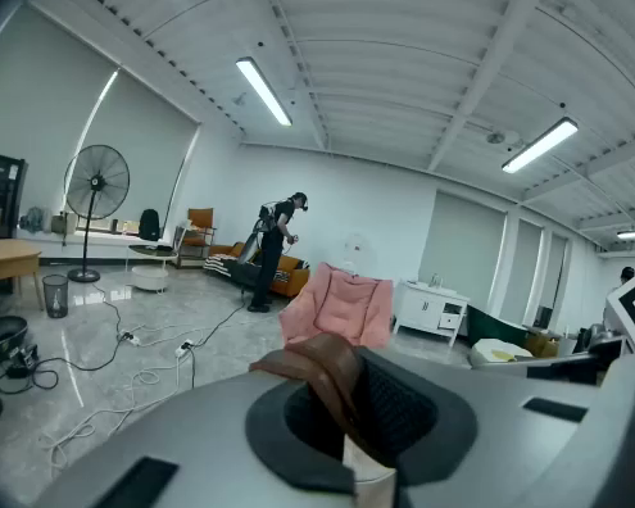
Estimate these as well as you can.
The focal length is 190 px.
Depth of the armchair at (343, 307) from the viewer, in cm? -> 140.6 cm
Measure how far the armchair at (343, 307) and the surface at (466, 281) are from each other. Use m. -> 2.671 m
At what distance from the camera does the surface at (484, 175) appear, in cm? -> 238.0 cm
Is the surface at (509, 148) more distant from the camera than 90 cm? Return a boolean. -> True
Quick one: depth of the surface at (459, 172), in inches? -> 101.9 in
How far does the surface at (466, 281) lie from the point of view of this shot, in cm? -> 269.7 cm
